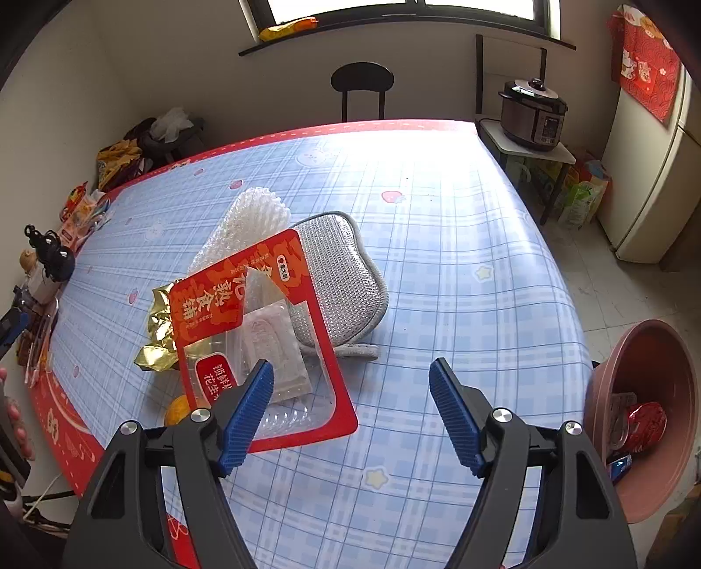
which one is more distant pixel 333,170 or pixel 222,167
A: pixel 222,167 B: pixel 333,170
A
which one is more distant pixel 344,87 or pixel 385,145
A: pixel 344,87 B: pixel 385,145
A
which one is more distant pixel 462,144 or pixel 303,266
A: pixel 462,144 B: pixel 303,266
A
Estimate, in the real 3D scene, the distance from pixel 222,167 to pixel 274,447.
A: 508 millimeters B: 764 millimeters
A
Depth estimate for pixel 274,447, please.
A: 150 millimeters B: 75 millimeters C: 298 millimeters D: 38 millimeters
A
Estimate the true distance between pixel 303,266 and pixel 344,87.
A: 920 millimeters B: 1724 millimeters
A
